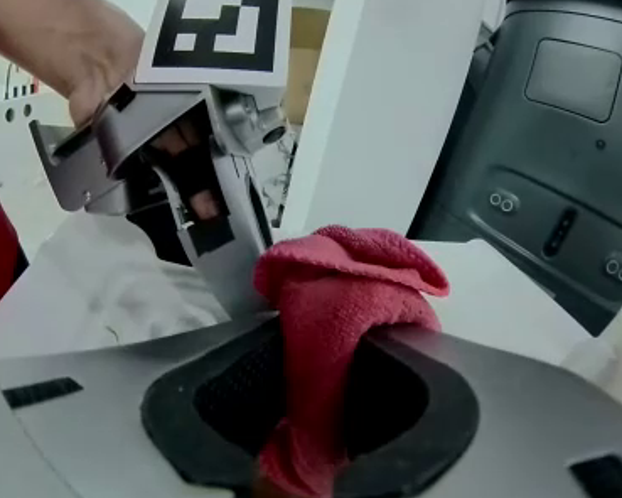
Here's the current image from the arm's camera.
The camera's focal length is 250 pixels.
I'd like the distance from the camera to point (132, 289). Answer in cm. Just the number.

17.4

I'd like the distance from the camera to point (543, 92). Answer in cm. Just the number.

28.9

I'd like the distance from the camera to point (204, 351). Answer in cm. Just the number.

7.5

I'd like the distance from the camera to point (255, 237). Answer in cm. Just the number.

12.4

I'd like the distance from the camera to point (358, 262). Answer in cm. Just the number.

10.1

